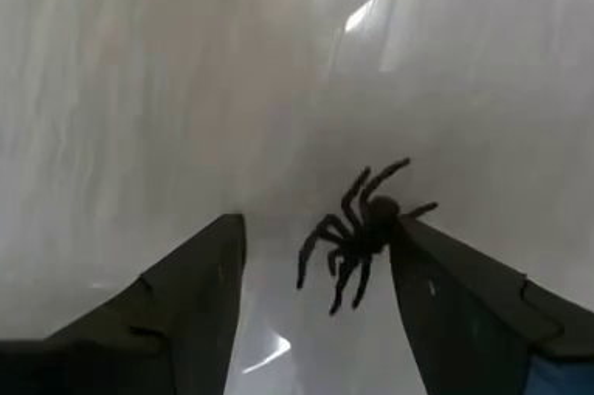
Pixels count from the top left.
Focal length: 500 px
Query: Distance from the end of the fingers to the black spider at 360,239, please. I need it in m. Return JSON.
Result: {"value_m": 0.009}
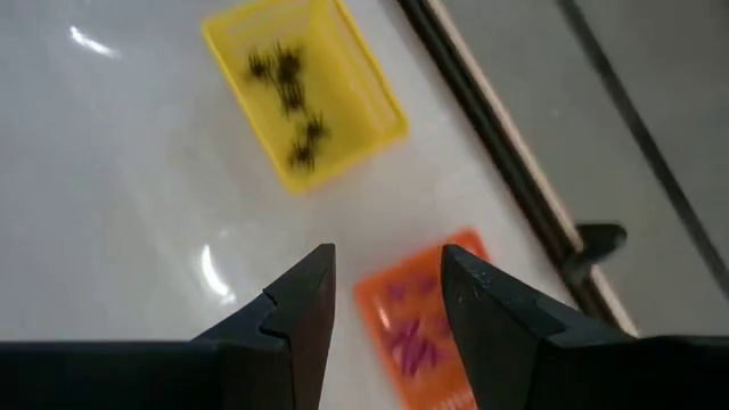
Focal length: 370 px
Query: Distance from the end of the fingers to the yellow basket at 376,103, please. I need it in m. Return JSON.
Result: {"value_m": 0.249}
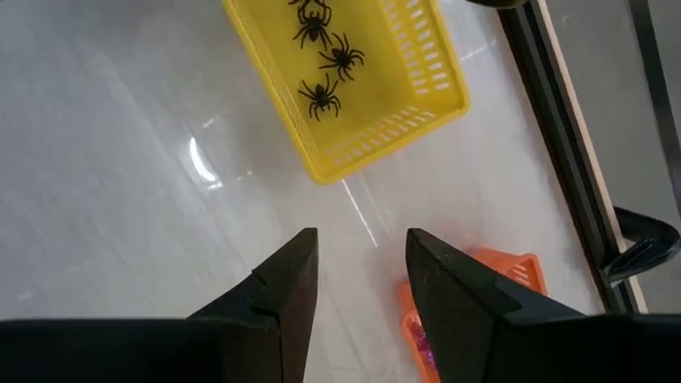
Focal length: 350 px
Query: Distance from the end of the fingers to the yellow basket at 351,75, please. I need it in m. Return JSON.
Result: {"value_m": 0.179}
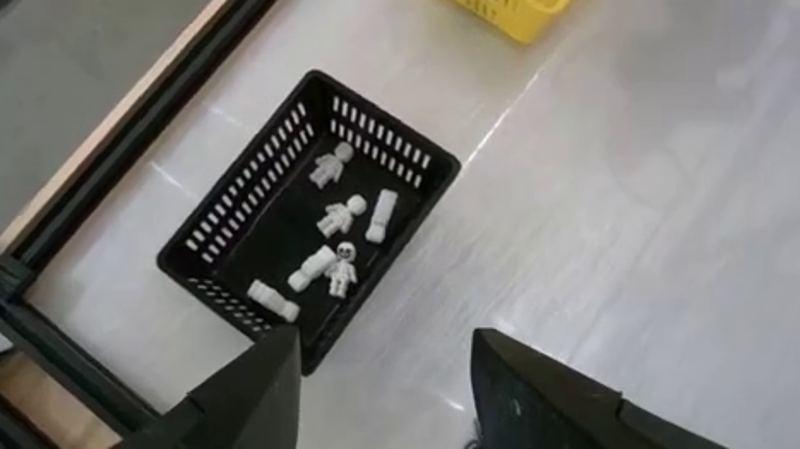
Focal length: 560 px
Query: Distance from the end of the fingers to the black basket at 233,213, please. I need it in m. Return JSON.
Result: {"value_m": 0.261}
